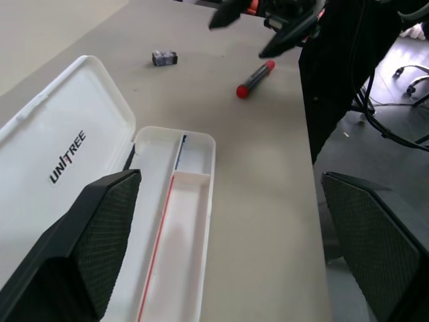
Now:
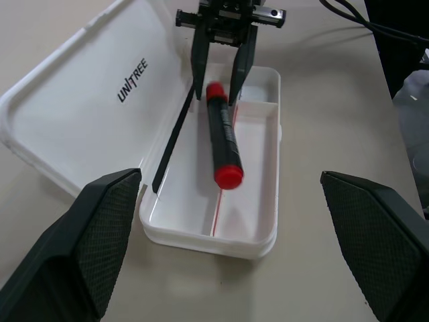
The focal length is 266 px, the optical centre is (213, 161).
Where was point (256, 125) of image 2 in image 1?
[190, 194]
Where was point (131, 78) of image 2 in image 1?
[66, 154]
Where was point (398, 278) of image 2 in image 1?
on the gripper
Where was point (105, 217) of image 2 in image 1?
on the gripper
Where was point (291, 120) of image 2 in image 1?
[223, 189]
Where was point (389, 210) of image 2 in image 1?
on the gripper
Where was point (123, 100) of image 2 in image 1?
[55, 181]
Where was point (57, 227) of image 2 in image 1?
on the gripper
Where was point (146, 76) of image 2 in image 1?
[84, 148]
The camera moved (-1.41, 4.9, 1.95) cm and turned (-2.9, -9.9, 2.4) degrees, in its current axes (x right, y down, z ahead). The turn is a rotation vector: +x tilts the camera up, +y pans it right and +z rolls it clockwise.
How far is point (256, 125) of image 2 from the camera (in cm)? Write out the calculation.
Match in image 1: (190, 194)
Lens distortion: small
With the camera's turn undone = (190, 194) rotated by (2.9, 9.9, -2.4) degrees = (237, 180)
Parallax in y = 180 - 125 = 55 px
Pixels from centre = 180 - 161 = 19 px
Depth = (focal length * move down - pixels from centre * move ahead) / parallax = (266 * 4.9 - 19 * 1.95) / 55 = (1303.4 - 37.05) / 55 = 1266.35 / 55 = 23.0 cm
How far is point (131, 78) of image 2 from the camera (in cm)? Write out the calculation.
Match in image 1: (66, 154)
Lens distortion: small
With the camera's turn undone = (66, 154) rotated by (2.9, 9.9, -2.4) degrees = (121, 146)
Parallax in y = 146 - 78 = 68 px
Pixels from centre = 146 - 161 = -15 px
Depth = (focal length * move down - pixels from centre * move ahead) / parallax = (266 * 4.9 - (-15) * 1.95) / 68 = (1303.4 - (-29.25)) / 68 = 1332.65 / 68 = 19.6 cm
